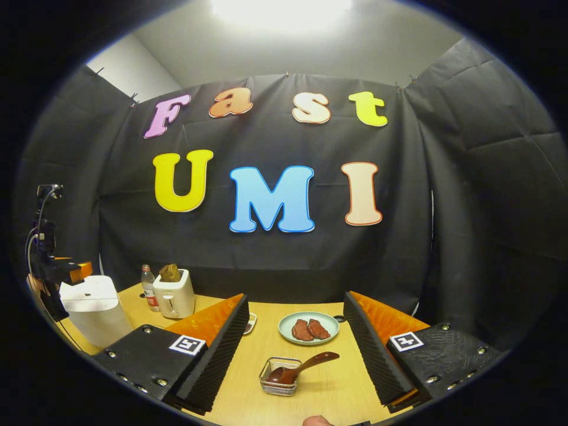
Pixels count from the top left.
From the viewpoint of this photo, pixel (164, 198) is 77.6 cm away.
From the viewpoint of this photo, pixel (164, 106) is 78.8 cm away.
From the viewpoint of this photo, pixel (425, 229) is 67.8 cm away.
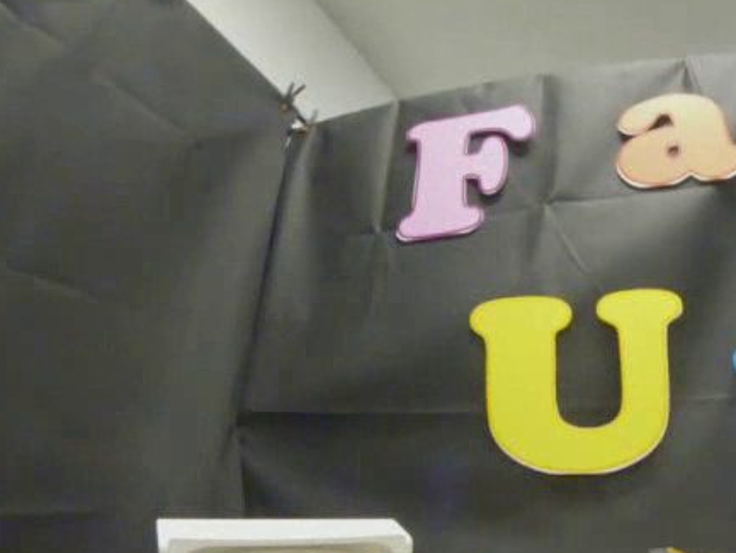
From the viewpoint of this photo, pixel (70, 264) is 84.7 cm away.
From the viewpoint of this photo, pixel (313, 53) is 271.3 cm away.
From the viewpoint of this photo, pixel (305, 121) is 162.7 cm away.
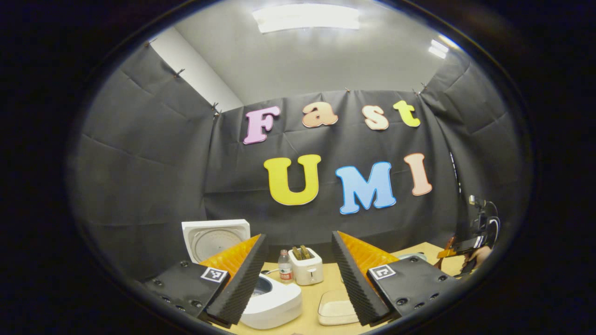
From the viewpoint of this photo, pixel (197, 142) is 100.0 cm away.
From the viewpoint of this photo, the small bottle at (285, 272) is 55.1 cm away.
From the viewpoint of this photo, pixel (220, 85) is 214.3 cm away.
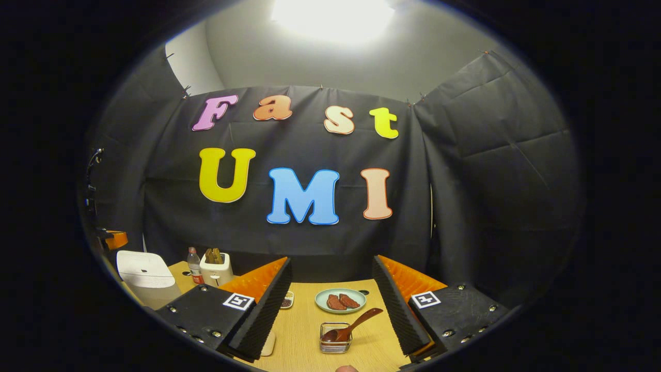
From the viewpoint of this photo, pixel (351, 198) is 82.8 cm away.
From the viewpoint of this photo, pixel (307, 171) is 81.7 cm away.
From the viewpoint of this photo, pixel (392, 221) is 83.7 cm away.
